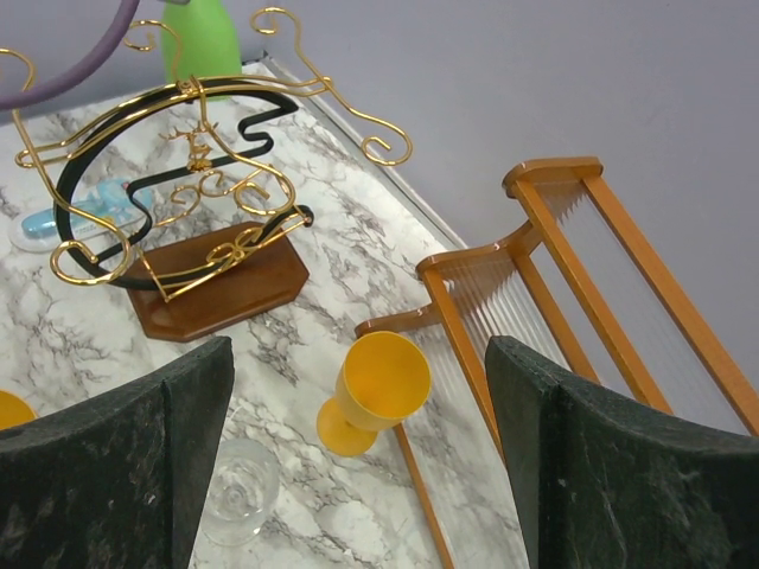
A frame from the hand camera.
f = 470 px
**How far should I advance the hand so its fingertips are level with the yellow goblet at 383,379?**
The remaining forward travel before the fingers are even with the yellow goblet at 383,379 is 14.9cm.

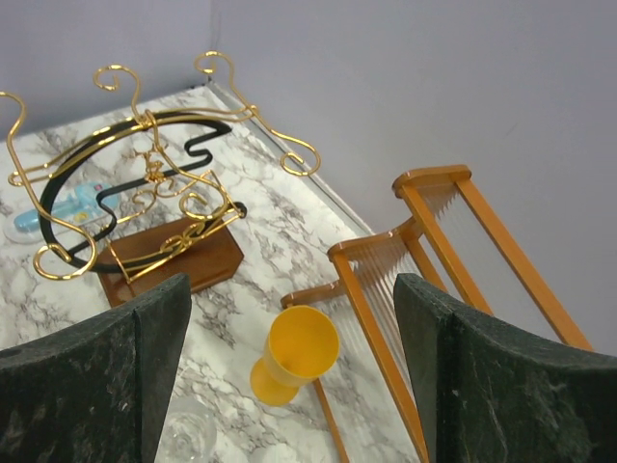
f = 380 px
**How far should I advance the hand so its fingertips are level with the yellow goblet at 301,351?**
The remaining forward travel before the fingers are even with the yellow goblet at 301,351 is 11.0cm.

